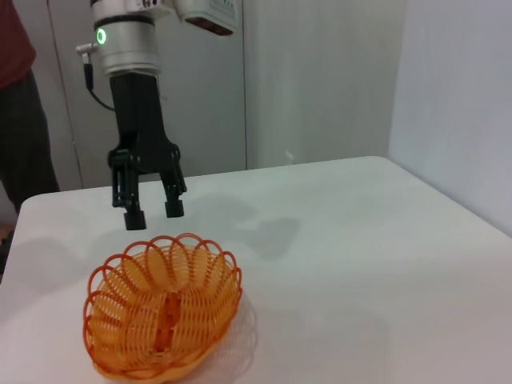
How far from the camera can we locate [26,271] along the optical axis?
0.54m

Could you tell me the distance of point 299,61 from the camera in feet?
4.40

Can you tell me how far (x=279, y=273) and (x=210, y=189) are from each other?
241 millimetres

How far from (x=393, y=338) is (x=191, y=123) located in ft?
5.30

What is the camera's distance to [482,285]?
21.22 inches

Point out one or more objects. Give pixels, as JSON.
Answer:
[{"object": "green ring light", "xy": [101, 36]}]

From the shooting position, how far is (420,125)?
0.79 meters

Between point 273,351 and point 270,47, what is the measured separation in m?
1.27

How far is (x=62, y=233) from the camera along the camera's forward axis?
2.015 ft

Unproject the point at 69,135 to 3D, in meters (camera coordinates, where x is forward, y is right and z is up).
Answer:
(1.836, -0.719, 0.220)

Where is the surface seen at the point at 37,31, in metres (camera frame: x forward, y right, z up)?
(1.638, -0.750, 0.542)

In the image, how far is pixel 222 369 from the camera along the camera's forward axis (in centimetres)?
41.7

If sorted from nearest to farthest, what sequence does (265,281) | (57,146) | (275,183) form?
1. (265,281)
2. (275,183)
3. (57,146)

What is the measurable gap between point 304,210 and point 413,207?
161 millimetres

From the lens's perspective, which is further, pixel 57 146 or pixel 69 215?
pixel 57 146

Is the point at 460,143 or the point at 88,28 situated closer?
the point at 460,143

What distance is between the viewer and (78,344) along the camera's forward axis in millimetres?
440

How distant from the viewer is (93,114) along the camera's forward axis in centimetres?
182.4
